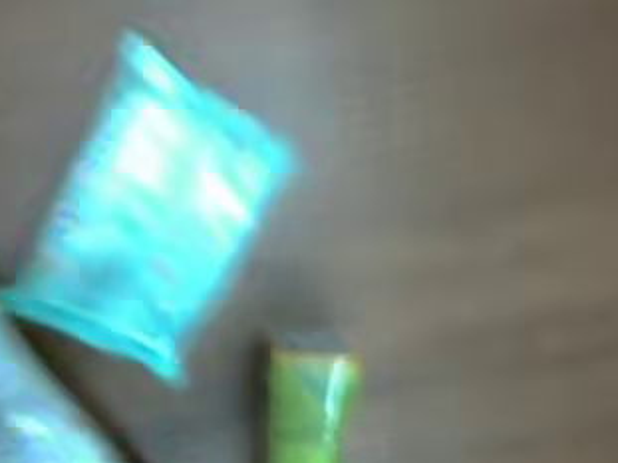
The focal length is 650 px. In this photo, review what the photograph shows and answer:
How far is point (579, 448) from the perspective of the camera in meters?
0.360

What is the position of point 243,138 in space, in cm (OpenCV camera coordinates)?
(-3.0, -4.2, 30.0)

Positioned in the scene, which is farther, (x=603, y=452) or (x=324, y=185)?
(x=603, y=452)

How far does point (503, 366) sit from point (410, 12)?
0.194m

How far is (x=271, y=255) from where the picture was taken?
32.1 cm

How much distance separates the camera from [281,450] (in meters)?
0.266

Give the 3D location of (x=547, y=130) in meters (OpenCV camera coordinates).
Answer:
(0.130, -0.055, 0.351)

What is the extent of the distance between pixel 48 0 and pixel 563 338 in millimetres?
312

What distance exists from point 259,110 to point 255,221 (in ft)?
0.176

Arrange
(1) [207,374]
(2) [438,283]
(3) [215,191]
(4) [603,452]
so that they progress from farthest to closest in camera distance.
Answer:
1. (4) [603,452]
2. (2) [438,283]
3. (1) [207,374]
4. (3) [215,191]

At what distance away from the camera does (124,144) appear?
285 millimetres

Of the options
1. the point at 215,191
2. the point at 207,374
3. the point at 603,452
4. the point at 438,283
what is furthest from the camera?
the point at 603,452

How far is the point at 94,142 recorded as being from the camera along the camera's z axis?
283mm

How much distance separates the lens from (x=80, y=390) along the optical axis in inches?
11.97

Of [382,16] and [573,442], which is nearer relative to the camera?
[382,16]

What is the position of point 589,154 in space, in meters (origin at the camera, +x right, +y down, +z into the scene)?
(0.156, -0.043, 0.357)

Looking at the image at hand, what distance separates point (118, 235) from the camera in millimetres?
284

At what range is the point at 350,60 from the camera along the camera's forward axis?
32.8 cm

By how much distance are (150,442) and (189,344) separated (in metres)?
0.051

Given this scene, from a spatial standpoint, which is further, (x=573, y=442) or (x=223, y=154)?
(x=573, y=442)

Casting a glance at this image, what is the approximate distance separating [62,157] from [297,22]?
0.128 meters

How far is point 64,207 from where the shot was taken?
27.9 centimetres

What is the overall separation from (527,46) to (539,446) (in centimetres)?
22.2
